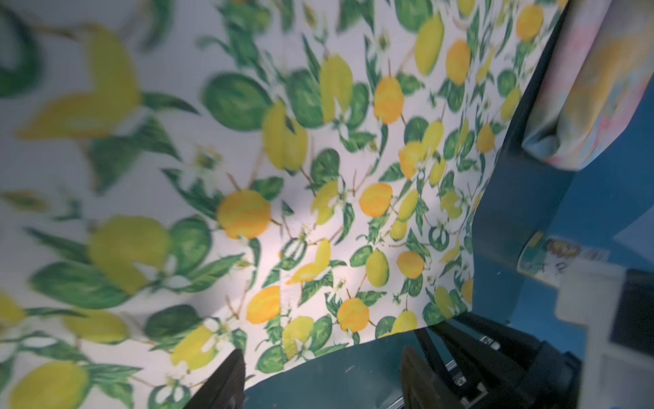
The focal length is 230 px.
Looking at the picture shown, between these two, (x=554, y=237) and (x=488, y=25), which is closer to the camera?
(x=488, y=25)

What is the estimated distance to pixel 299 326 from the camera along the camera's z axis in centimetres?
14.4

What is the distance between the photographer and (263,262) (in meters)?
0.118

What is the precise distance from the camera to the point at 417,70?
12.6 centimetres

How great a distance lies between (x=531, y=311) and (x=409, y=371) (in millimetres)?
641

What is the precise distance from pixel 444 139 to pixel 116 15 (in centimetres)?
16.8

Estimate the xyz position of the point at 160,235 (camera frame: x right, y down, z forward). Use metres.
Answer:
(-0.064, 0.008, 0.089)

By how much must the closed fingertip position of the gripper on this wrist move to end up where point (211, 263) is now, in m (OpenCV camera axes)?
(-0.051, -0.029, 0.008)

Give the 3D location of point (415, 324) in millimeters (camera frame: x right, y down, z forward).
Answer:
(77, 89, 194)

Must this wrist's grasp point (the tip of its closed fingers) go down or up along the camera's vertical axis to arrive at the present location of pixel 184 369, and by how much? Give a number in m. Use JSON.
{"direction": "down", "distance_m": 0.022}

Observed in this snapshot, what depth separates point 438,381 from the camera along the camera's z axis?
0.232ft

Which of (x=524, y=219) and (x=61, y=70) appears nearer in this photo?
(x=61, y=70)

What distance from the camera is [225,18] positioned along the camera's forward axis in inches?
3.04

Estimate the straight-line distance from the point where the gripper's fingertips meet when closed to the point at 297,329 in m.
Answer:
0.055

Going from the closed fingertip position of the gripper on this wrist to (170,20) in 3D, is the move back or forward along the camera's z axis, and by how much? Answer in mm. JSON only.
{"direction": "back", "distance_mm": 24}

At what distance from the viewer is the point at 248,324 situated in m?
0.125

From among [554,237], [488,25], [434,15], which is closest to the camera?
[434,15]

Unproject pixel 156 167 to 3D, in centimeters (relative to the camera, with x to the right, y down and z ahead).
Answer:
(-6.0, -1.5, 8.1)

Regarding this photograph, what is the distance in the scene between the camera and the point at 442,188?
0.568ft

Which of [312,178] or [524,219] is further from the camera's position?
[524,219]

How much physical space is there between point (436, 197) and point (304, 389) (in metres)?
0.184

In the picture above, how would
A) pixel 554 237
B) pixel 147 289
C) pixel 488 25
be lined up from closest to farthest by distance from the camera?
pixel 147 289 → pixel 488 25 → pixel 554 237

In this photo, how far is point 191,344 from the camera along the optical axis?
0.365ft

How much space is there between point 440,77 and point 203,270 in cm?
16.2

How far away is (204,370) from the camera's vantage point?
0.119 m

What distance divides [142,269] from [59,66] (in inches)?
2.54

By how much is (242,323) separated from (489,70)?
0.713 feet
